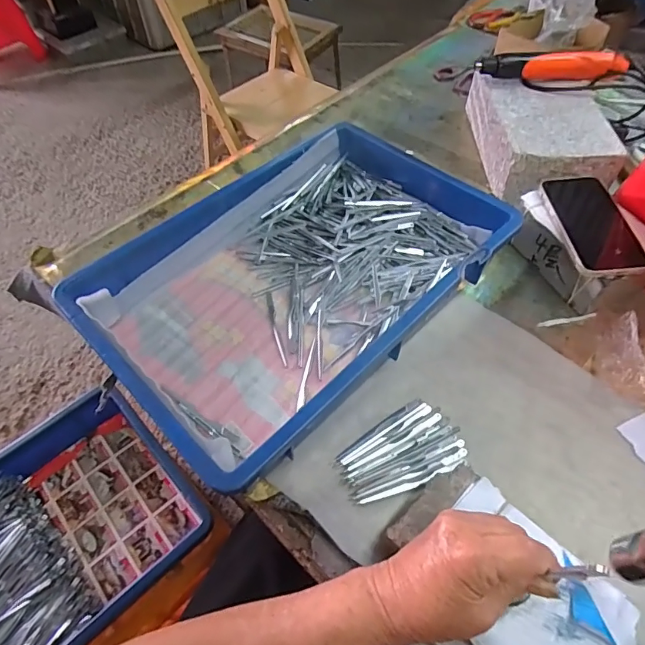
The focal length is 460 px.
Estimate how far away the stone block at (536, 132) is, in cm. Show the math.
Opposite edges: (476, 149), (626, 149)
Real span: about 21.6 cm
Apparent span = 626 - 476 = 150 px
Distance = focal length * real span / apparent span = 460 * 21.6 / 150 = 66.2 cm
